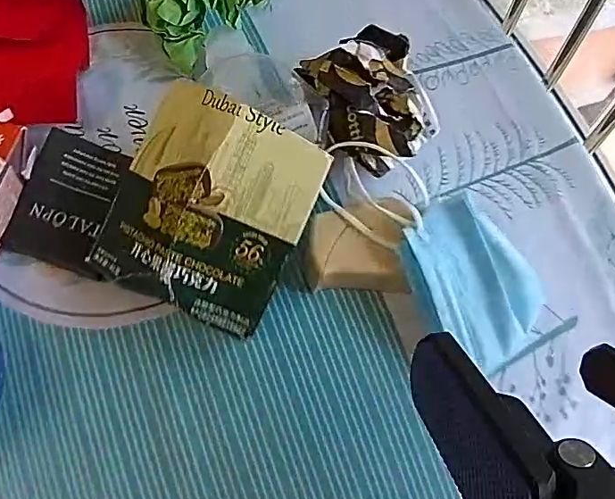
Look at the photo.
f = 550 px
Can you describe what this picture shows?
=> A dark gripper reaches in over a blue striped and patterned surface scattered with packaging, a crumpled wrapper and a face mask.
What's the distance from my viewpoint to the blue face mask at (469, 270)?
=> 294 millimeters.
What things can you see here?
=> I can see a Dubai Style chocolate box, a black box, a crumpled wrapper, a light blue face mask, a beige object, something green and crumpled, something red, and part of a dark gripper.
